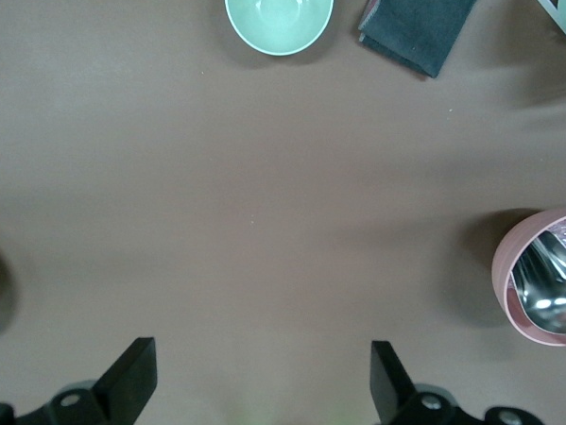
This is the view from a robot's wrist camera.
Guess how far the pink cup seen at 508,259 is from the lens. About 0.468 meters.
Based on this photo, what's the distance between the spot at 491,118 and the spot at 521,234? ~0.163 meters
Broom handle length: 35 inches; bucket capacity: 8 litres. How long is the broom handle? 35 inches
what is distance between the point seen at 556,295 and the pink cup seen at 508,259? About 0.104 meters.
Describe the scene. A mostly bare grey surface is seen from above, with two black gripper fingers at the bottom. A mint green bowl and a folded dark teal cloth are near the top edge. On the right is a pink round container with something shiny and metallic inside.
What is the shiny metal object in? The pink container
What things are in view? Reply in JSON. ["mint green bowl", "folded dark teal cloth", "pink round container", "shiny metal object", "black gripper fingers", "grey surface"]
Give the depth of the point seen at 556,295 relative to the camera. Close to 0.495 meters.
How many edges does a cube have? A cube has 12 edges.
